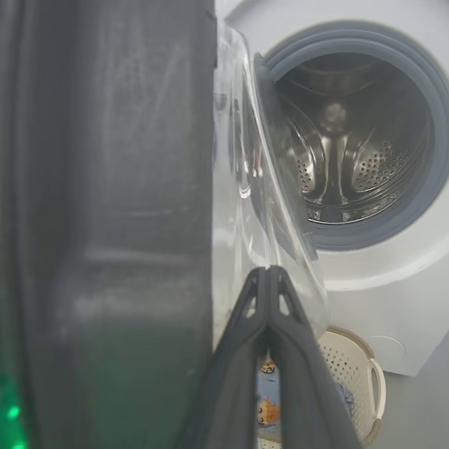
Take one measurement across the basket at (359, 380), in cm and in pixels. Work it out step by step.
Physical size ≈ 17.8 cm
Opposite edges: (337, 327), (379, 426)
Apparent size = √((379 − 337)² + (426 − 327)²) = 108 px
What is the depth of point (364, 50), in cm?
37.9
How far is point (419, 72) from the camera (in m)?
0.384
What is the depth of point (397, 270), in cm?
53.3
